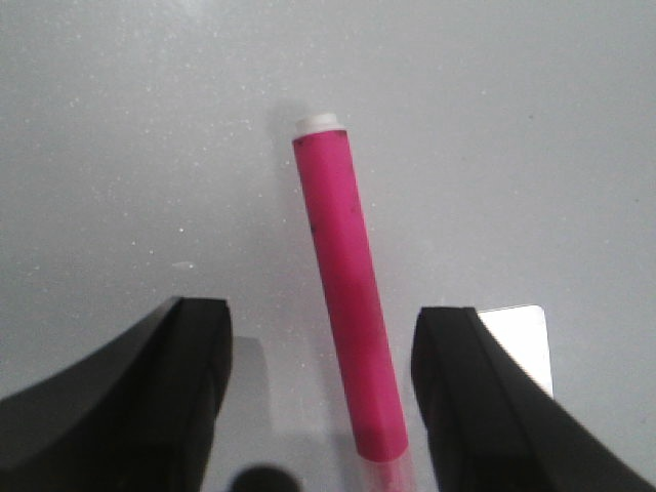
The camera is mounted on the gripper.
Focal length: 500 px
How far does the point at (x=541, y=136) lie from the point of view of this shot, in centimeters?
The camera is 15.5 cm from the point at (x=541, y=136).
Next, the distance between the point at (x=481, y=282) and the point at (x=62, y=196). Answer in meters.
It comes to 0.125 m.
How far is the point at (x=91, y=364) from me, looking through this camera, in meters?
Maybe 0.081 m.
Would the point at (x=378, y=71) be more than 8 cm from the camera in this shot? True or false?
true
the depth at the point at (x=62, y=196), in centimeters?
Depth: 14.2 cm.
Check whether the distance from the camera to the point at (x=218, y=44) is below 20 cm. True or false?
true
